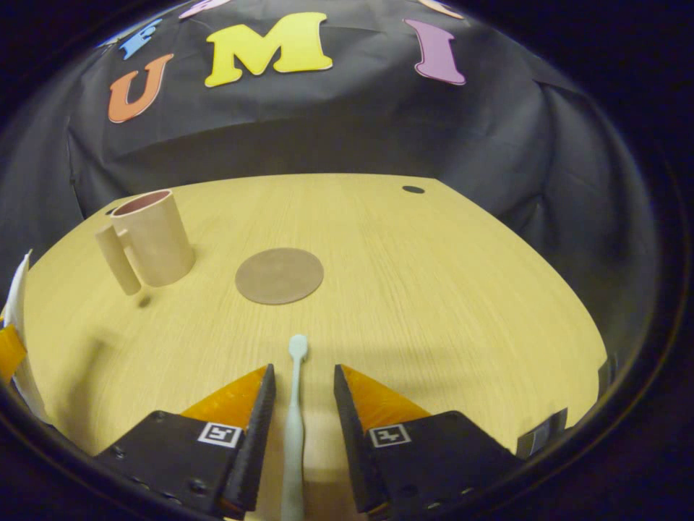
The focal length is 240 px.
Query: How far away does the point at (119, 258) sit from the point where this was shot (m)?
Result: 0.117 m
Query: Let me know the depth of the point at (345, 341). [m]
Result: 0.170 m
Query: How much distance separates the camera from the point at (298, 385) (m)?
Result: 0.129 m
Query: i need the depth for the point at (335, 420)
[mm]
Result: 113 mm
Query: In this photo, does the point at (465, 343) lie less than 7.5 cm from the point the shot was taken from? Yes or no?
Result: no
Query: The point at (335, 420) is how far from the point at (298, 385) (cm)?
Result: 3.8 cm
